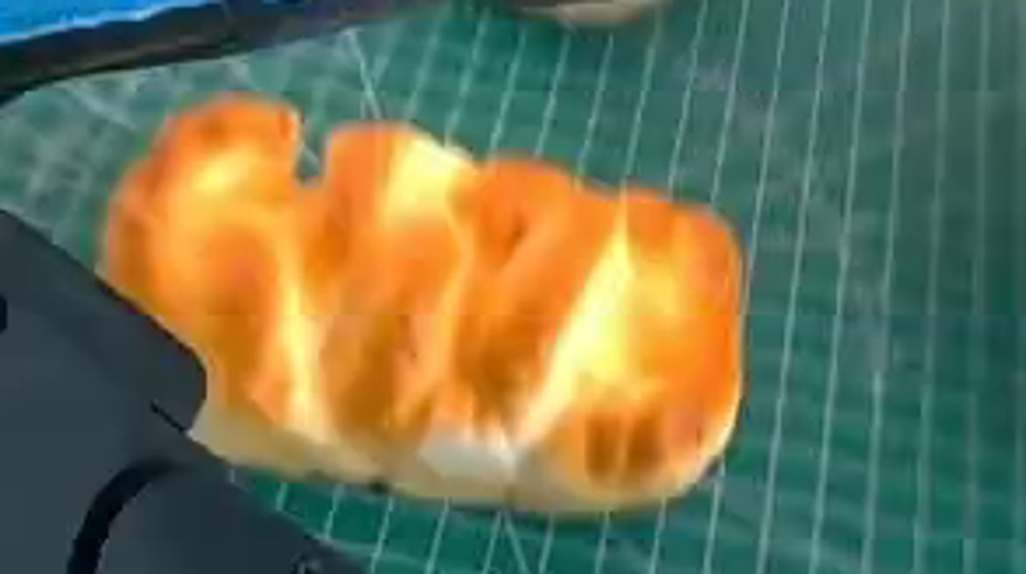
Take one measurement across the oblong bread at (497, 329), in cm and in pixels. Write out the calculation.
Actual span ≈ 10.2 cm
Endpoints: (99, 254), (743, 376)
Span in the image = √((743 - 99)² + (376 - 254)²) = 655 px
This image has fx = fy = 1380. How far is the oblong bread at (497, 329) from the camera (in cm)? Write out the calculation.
Distance from the camera = focal length · actual span / span in the image = 1380 · 10.2 / 655 = 21.5 cm
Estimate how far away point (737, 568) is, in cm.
24.1
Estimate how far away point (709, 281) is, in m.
0.22
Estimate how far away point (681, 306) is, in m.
0.21
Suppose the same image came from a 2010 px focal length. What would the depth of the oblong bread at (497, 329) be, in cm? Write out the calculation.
Distance from the camera = focal length · actual span / span in the image = 2010 · 10.2 / 655 = 31.3 cm
